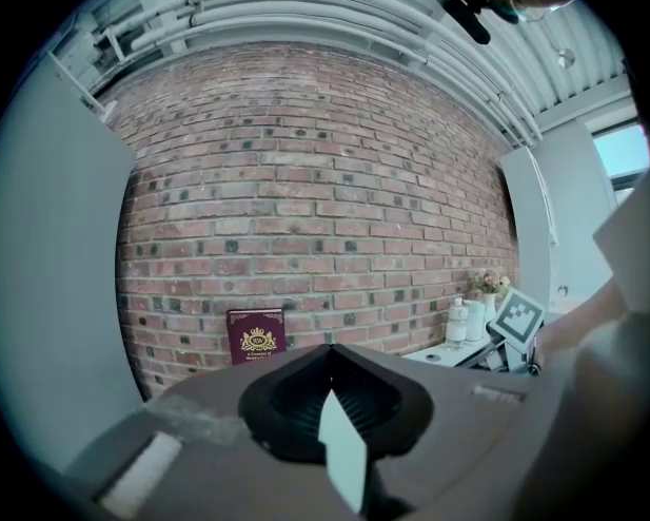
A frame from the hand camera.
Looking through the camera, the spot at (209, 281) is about 16.0 inches away.
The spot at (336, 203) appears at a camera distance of 19.4 inches.
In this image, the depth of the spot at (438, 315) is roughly 22.0 inches.
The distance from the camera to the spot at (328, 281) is 18.8 inches.
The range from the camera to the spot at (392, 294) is 20.4 inches.
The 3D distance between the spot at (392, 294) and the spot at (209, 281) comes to 23.2 inches.
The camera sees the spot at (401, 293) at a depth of 20.7 inches.
